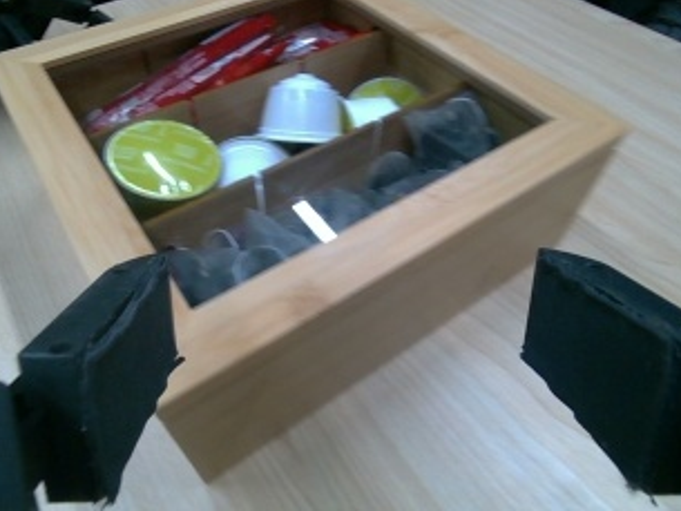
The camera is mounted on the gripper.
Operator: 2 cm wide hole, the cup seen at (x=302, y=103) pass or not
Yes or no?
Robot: no
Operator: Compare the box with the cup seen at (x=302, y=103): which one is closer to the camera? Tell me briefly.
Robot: Closer: the box
